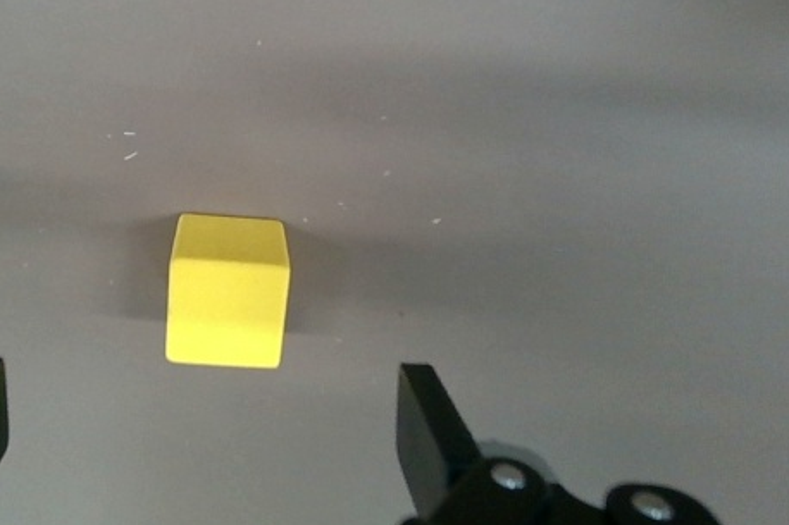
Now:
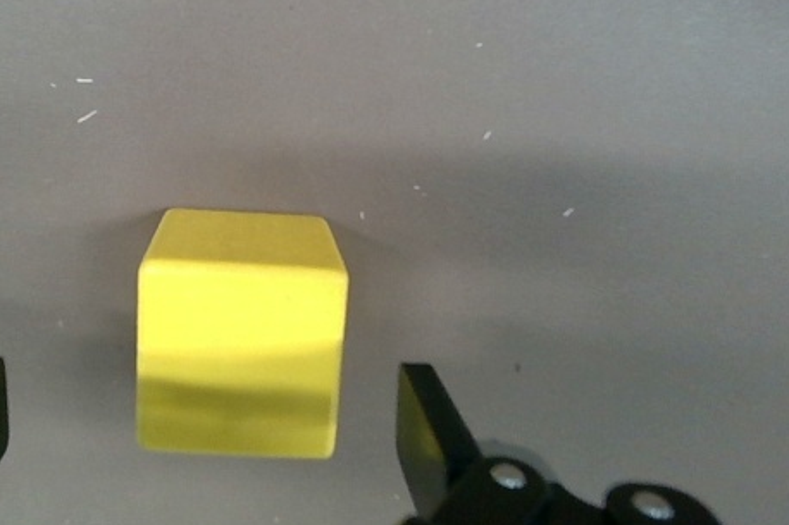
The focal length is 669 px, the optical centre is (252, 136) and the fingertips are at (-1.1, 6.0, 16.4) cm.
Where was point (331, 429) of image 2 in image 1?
[278, 353]
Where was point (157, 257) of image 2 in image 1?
[179, 256]
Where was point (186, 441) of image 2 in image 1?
[195, 359]
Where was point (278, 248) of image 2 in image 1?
[251, 248]
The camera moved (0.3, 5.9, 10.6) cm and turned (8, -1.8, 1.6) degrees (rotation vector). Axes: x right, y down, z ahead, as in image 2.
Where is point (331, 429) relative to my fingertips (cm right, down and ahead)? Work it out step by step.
Match in image 1: (278, 353)
Lens distortion: small
Corrected for the turn = (278, 353) rotated by (-8, 1.8, -1.6) degrees = (309, 461)
Shift in y = 461 - 429 = 32 px
Pixels from centre = 461 - 136 = 325 px
Depth = (focal length × move down - pixels from centre × move ahead) / shift = (669 × 5.9 - 325 × 10.6) / 32 = (3947.1 - 3445) / 32 = 502.1 / 32 = 15.7 cm
Right of the camera = (x - centre x) × depth / focal length = (331 - 252) × 15.7 / 669 = 1.9 cm
Down from the camera = (y - centre y) × depth / focal length = (429 - 136) × 15.7 / 669 = 6.9 cm
From the fingertips = (right, down, depth) - fingertips = (1.9, 6.9, 15.7) - (-1.1, 6.0, 16.4) = (3.0, 0.9, -0.7) cm
Between the fingers? maybe
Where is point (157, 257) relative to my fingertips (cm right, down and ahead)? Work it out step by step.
Match in image 1: (179, 256)
Lens distortion: small
Corrected for the turn = (179, 256) rotated by (-8, 1.8, -1.6) degrees = (203, 357)
Shift in y = 357 - 257 = 100 px
Pixels from centre = 357 - 136 = 221 px
Depth = (focal length × move down - pixels from centre × move ahead) / shift = (669 × 5.9 - 221 × 10.6) / 100 = (3947.1 - 2342.6) / 100 = 1604.5 / 100 = 16.0 cm
Right of the camera = (x - centre x) × depth / focal length = (157 - 252) × 16.0 / 669 = -2.3 cm
Down from the camera = (y - centre y) × depth / focal length = (257 - 136) × 16.0 / 669 = 2.9 cm
From the fingertips = (right, down, depth) - fingertips = (-2.3, 2.9, 16.0) - (-1.1, 6.0, 16.4) = (-1.2, -3.1, -0.4) cm
Between the fingers? no
